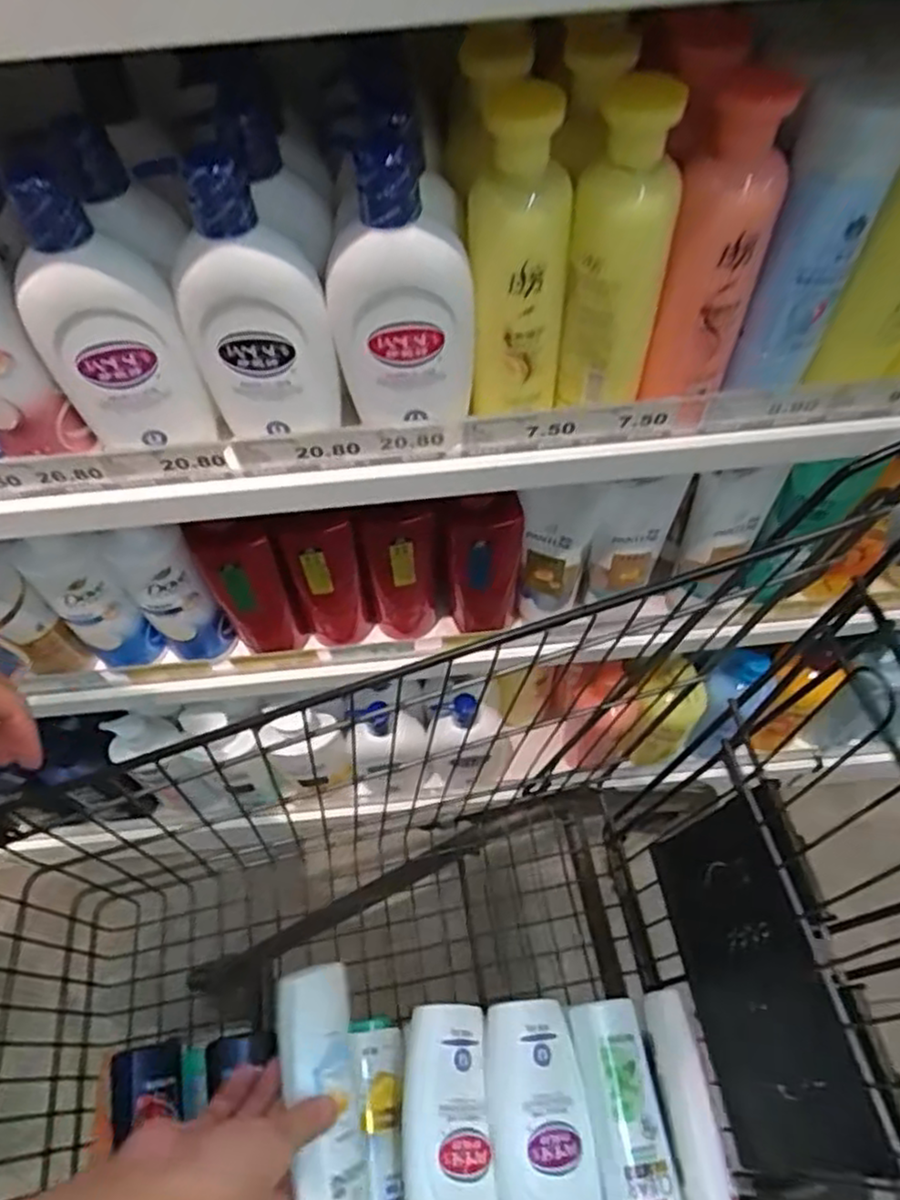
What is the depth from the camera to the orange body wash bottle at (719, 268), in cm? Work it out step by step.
Edge pixels: (789, 74), (676, 421)
Physical size across the line of sight ~ 23.1 cm
Apparent size = sqrt((789 - 676)**2 + (421 - 74)**2) = 365 px
Focal length ~ 720 px
Distance = focal length * physical size / apparent size = 720 * 23.1 / 365 = 45.6 cm
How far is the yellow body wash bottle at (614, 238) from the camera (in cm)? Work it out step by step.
Edge pixels: (641, 70), (605, 405)
Physical size across the line of sight ~ 21.2 cm
Apparent size = sqrt((641 - 605)**2 + (405 - 70)**2) = 337 px
Distance = focal length * physical size / apparent size = 720 * 21.2 / 337 = 45.3 cm
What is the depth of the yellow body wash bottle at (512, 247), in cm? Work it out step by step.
Edge pixels: (519, 81), (519, 415)
Physical size across the line of sight ~ 20.9 cm
Apparent size = 415 - 81 = 334 px
Distance = focal length * physical size / apparent size = 720 * 20.9 / 334 = 45.1 cm
